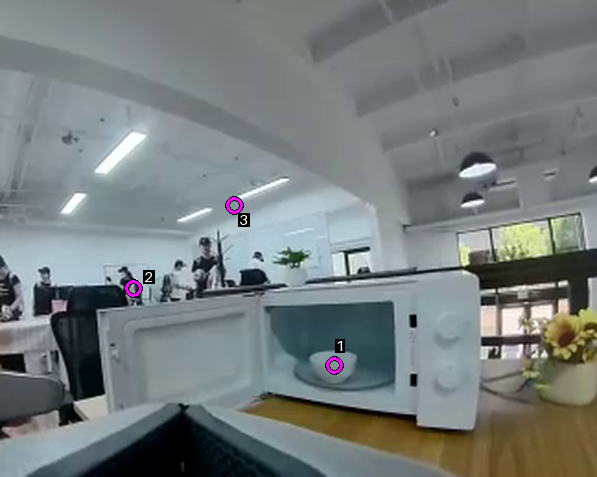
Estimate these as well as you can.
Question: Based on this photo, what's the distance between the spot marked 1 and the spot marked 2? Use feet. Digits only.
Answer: 16.7

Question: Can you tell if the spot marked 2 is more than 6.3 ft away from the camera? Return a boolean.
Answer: true

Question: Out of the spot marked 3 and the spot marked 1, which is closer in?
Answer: spot marked 1

